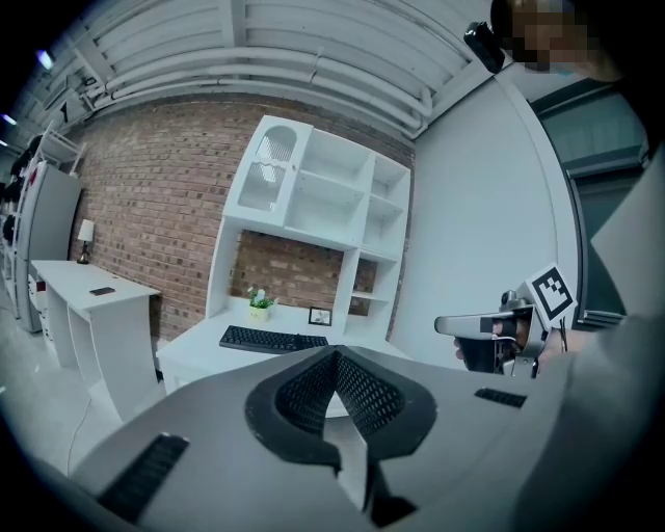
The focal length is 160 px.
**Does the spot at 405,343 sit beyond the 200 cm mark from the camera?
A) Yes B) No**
B

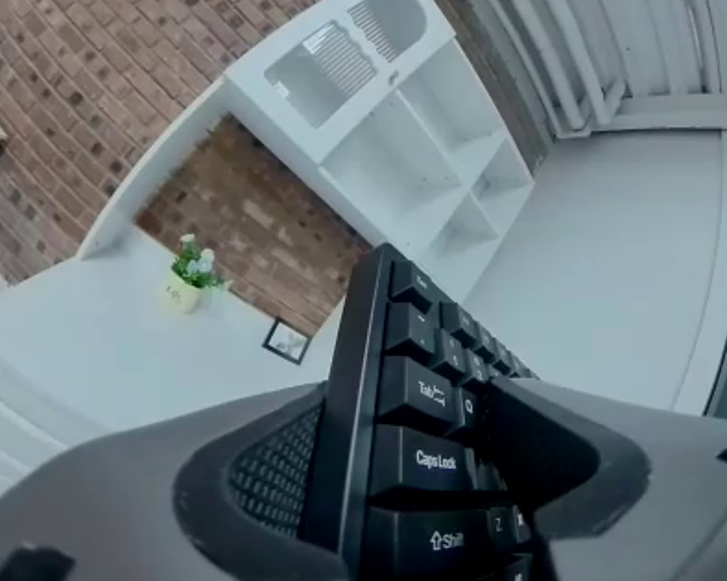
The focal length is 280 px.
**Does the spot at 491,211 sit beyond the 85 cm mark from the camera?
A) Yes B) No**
A

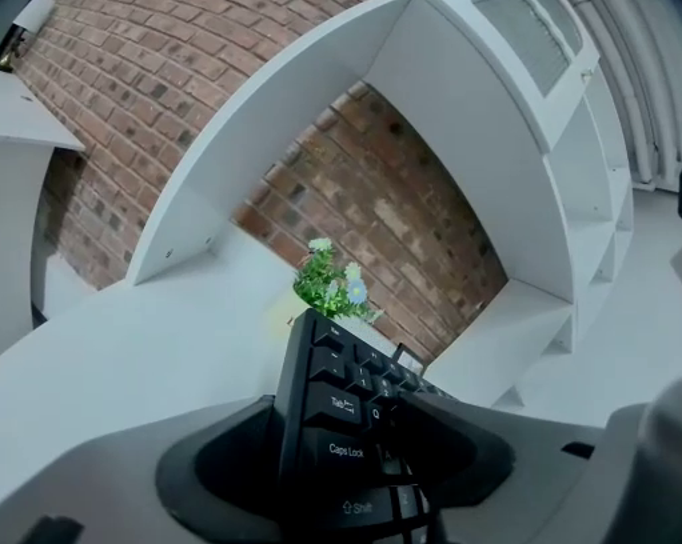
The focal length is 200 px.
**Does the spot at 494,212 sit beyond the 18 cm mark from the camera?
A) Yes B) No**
A

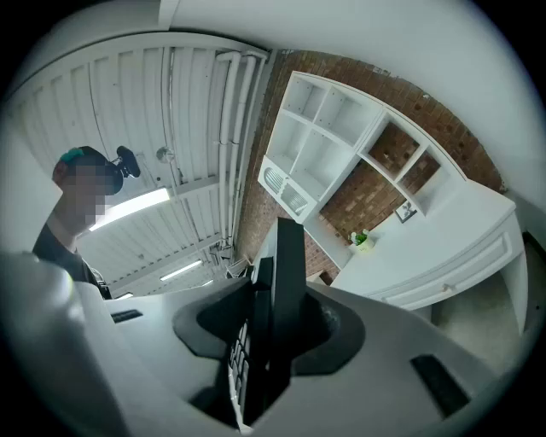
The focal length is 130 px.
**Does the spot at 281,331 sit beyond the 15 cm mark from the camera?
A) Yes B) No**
B

